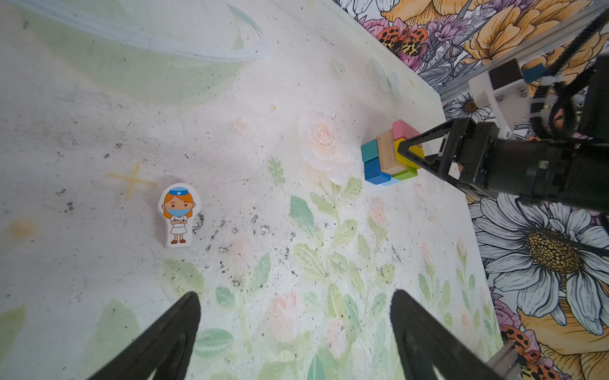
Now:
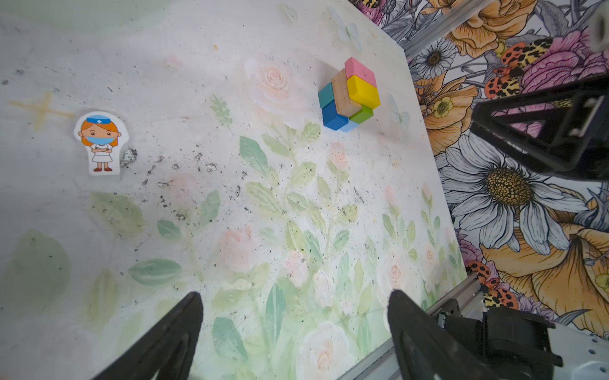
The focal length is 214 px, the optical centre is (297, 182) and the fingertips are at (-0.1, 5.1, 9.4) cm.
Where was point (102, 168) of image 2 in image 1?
[178, 240]
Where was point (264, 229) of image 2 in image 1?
[307, 294]
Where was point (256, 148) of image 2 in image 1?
[304, 207]
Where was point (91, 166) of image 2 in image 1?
[169, 238]
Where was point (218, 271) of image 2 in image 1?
[265, 341]
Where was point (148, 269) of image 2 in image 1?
[204, 339]
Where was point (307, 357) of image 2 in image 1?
out of view
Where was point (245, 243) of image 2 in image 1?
[290, 310]
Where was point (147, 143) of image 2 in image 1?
[213, 208]
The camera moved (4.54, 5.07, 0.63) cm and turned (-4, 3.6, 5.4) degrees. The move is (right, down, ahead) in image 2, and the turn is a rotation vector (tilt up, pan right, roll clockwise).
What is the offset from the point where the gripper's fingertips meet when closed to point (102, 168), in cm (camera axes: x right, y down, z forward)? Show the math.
Match in image 1: (178, 240)
Lens distortion: small, but non-square pixels can throw off triangulation
Estimated depth ≈ 16.3 cm
Right of the camera = (x - centre x) · depth / focal length = (102 - 297) · 16.3 / 214 = -14.9 cm
Down from the camera = (y - centre y) · depth / focal length = (168 - 182) · 16.3 / 214 = -1.1 cm
Offset = (right, down, depth) - fingertips = (-14.9, -1.1, 16.3) - (-0.1, 5.1, 9.4) = (-14.8, -6.2, 6.9) cm
Between the fingers? no
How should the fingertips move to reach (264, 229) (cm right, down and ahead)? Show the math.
Match in image 1: (307, 294)
Lens distortion: small, but non-square pixels can throw off triangulation
Estimated depth ≈ 24.8 cm
Right of the camera ≈ -3.8 cm
Down from the camera ≈ 5.1 cm
Offset = (right, down, depth) - fingertips = (-3.8, 5.1, 24.8) - (-0.1, 5.1, 9.4) = (-3.7, 0.0, 15.4) cm
Between the fingers? no
